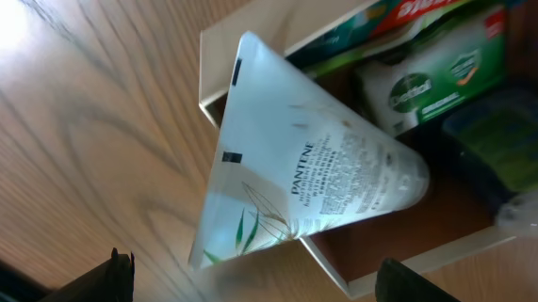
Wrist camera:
> Relative to where the green soap pack near x=427, y=80 is in the frame, is the container near x=427, y=263 up or down?
A) up
B) down
B) down
> As pictured, is the white Pantene tube near x=303, y=179 to the right or the left of the gripper fingers?
A) right
B) left
A) right
> Hey, is the toothpaste box near x=368, y=23 at most 40 centimeters away from the gripper's fingertips if you measure in a straight line?
A) No
B) Yes
B) Yes
> Destination is the container near x=427, y=263. Moving the white Pantene tube near x=303, y=179 there: closer to the camera or farther from the camera?
A) closer
B) farther
B) farther
> in the frame, does the white Pantene tube near x=303, y=179 sit left or right of the container near x=427, y=263?
A) right
B) left
B) left
